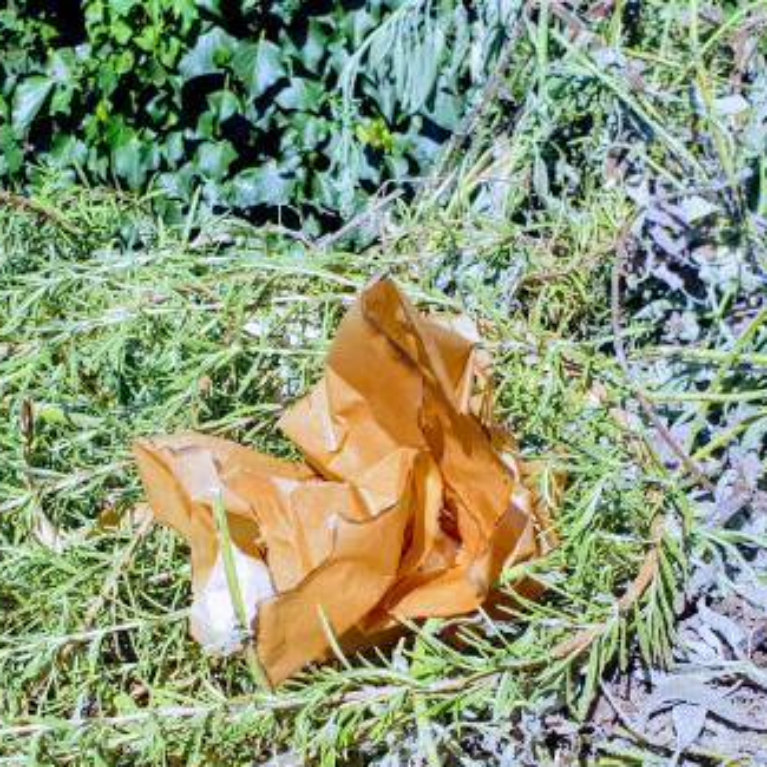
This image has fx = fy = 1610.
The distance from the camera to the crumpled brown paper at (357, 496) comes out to sixty-eight centimetres.
